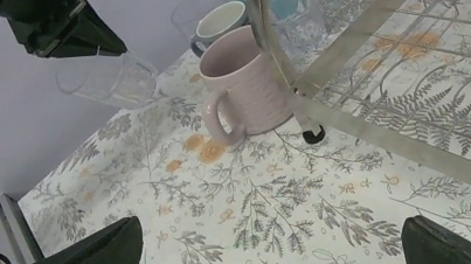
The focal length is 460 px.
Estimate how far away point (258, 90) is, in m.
0.485
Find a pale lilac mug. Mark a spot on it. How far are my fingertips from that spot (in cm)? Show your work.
Where the fingertips would meet: pixel (273, 227), depth ≈ 14.9 cm
Pale lilac mug: pixel (246, 94), depth ≈ 48.5 cm
Forward = object depth - fingertip depth = 48.5 - 14.9 = 33.6 cm
Right of the fingertips ≈ -3.0 cm
Down from the fingertips ≈ -9.9 cm
Total distance = √(forward² + right² + down²) = √(33.6² + (-3.0)² + (-9.9)²) = 35.2 cm
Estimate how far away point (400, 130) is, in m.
0.434
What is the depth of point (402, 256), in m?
0.359
